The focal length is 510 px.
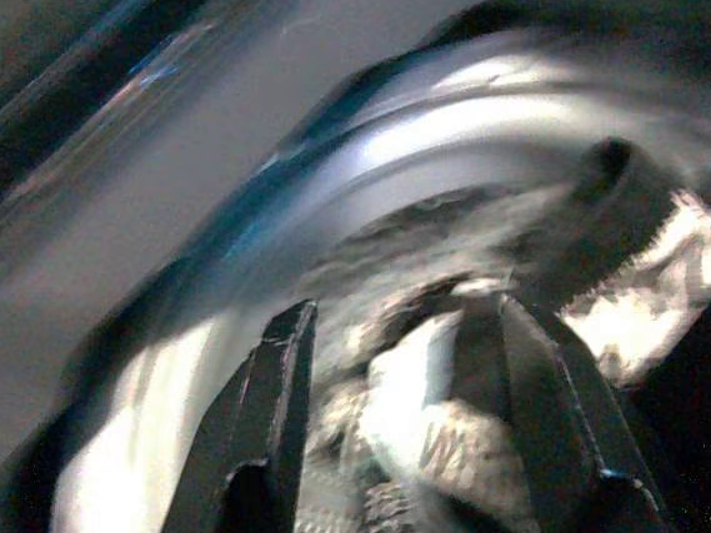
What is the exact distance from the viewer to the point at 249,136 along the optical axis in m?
0.275

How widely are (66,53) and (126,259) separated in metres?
0.099

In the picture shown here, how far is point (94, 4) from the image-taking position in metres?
0.223

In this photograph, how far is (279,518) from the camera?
0.247ft

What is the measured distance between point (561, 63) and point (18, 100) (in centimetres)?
29.3

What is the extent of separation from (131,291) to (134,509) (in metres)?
0.126

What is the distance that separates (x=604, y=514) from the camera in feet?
0.234

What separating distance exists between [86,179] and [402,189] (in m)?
0.240

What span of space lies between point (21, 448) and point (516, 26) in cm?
35.5

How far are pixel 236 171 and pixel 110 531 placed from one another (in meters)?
0.209

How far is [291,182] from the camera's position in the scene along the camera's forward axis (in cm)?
36.5

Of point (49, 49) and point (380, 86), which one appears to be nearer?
point (49, 49)

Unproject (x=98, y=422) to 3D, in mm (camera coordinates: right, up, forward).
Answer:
(-154, -94, 304)

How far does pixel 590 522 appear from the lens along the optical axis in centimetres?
7.4

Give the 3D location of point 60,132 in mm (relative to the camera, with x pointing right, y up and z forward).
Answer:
(-129, 58, 218)

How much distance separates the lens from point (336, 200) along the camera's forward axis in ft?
1.314

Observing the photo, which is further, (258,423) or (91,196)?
(91,196)

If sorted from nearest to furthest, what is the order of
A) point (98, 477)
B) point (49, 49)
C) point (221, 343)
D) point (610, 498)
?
point (610, 498), point (49, 49), point (98, 477), point (221, 343)

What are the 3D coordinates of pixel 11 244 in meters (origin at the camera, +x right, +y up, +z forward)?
(-0.149, 0.010, 0.217)

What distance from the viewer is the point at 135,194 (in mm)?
243

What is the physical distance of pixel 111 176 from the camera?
0.231 meters

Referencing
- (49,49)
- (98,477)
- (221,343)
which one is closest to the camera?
(49,49)

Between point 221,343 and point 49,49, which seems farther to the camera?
point 221,343
